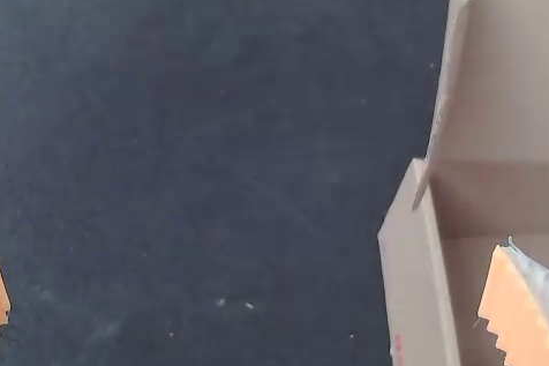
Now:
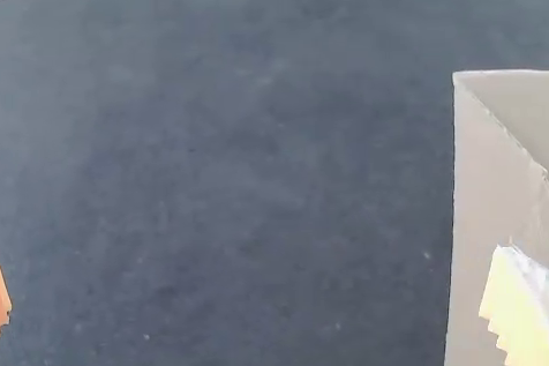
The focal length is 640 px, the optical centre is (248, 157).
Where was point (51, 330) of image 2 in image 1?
[148, 82]
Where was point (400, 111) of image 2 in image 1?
out of view
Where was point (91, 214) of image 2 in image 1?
[181, 3]
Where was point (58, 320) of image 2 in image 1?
[153, 75]
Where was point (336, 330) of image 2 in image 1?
[362, 104]
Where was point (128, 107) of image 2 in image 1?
out of view
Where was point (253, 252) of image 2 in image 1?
[305, 42]
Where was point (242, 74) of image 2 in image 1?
out of view
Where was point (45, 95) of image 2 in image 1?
out of view
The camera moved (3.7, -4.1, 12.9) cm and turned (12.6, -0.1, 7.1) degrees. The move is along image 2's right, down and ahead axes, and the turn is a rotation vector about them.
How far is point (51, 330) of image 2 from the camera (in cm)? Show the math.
Same point in image 1: (148, 82)
Lens distortion: too large to triangulate
Depth ~ 32.9 cm
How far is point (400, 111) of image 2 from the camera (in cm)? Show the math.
Same point in image 1: out of view, so can't triangulate
Depth ~ 46.7 cm
